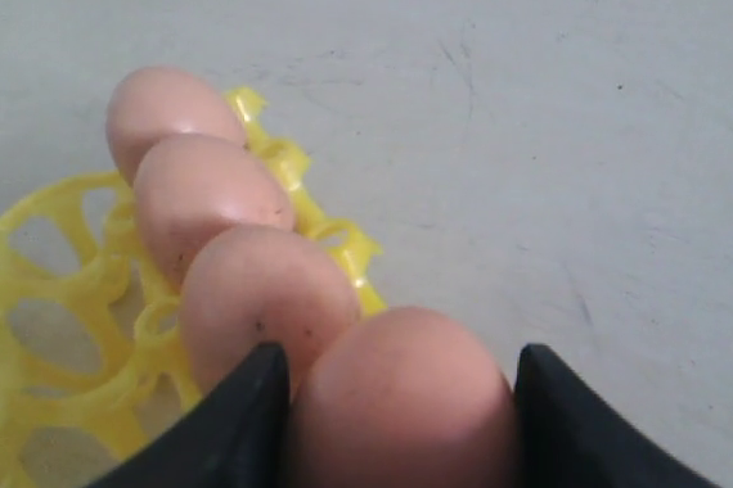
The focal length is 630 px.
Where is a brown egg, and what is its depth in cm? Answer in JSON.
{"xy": [401, 465], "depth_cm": 8.8}
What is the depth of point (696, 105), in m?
0.246
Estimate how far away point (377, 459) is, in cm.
8.9
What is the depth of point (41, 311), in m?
0.236
